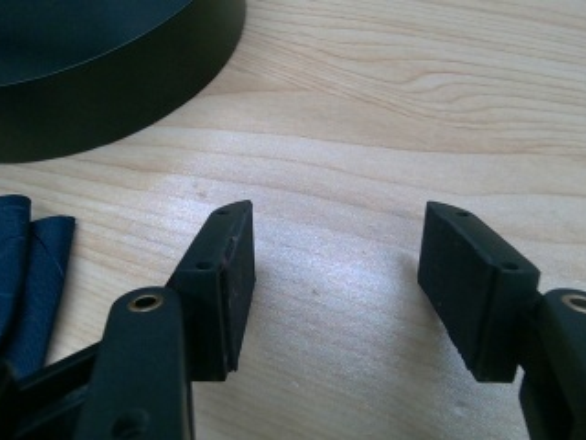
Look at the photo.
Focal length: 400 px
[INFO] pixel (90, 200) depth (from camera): 4.9 inches
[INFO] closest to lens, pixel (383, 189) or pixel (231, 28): pixel (383, 189)
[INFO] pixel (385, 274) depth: 4.3 inches
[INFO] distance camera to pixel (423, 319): 4.1 inches
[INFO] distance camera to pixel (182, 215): 4.7 inches
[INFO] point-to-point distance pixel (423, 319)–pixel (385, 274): 0.6 inches
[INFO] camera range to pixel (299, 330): 4.0 inches
